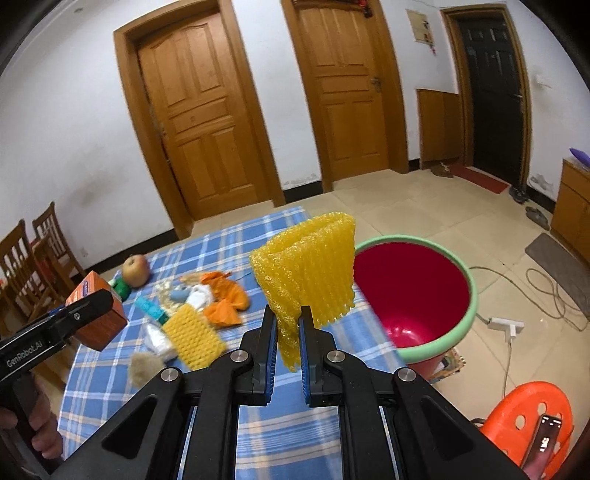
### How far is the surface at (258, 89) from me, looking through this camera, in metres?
1.360 metres

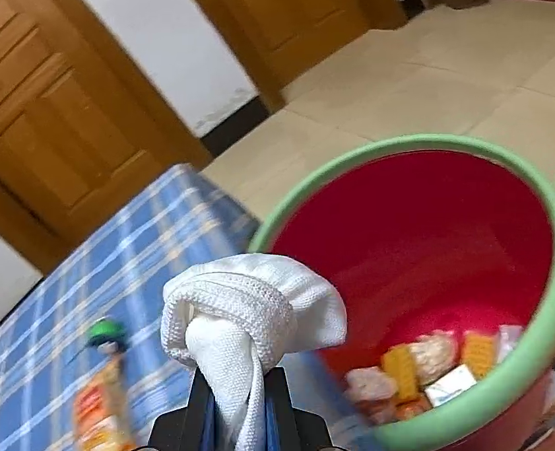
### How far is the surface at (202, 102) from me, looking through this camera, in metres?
1.761 metres

